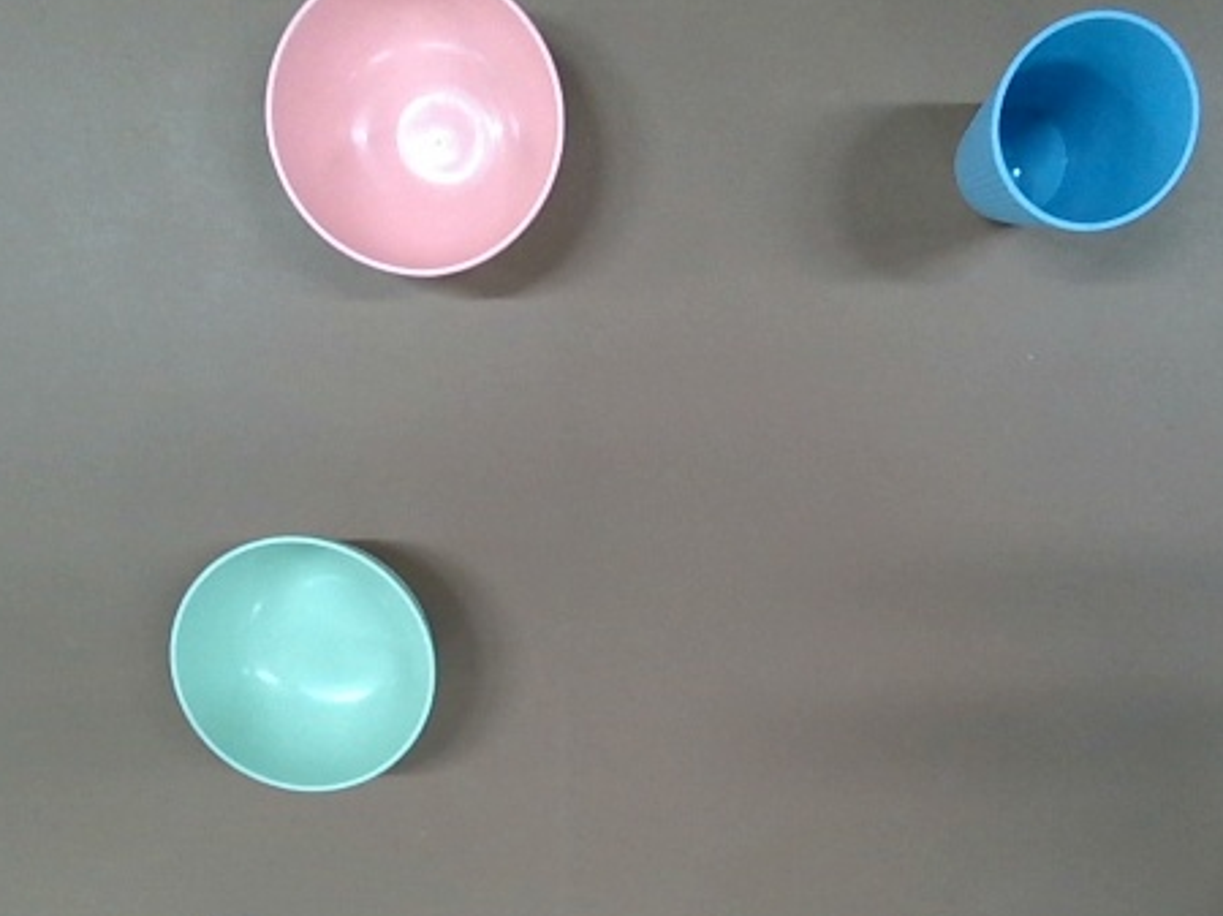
Q: will need to grip the bowl at (411, 96), how wide is it
(in centimetres)
A: approx. 13.8 cm
Q: How far does the bowl at (411, 96) lie from the point of view of this shot? (in centimetres)
A: approx. 51.5 cm
